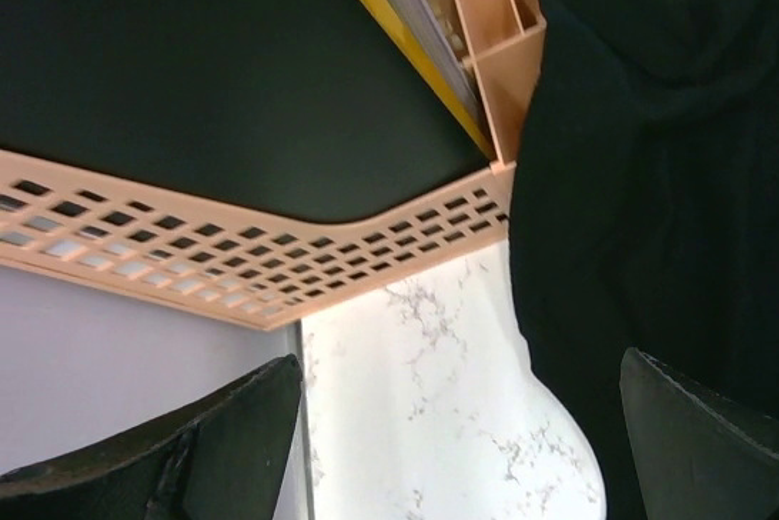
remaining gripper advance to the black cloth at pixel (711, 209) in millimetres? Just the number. 182
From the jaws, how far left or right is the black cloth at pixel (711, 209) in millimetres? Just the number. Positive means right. +155
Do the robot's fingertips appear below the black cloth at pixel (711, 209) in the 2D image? yes
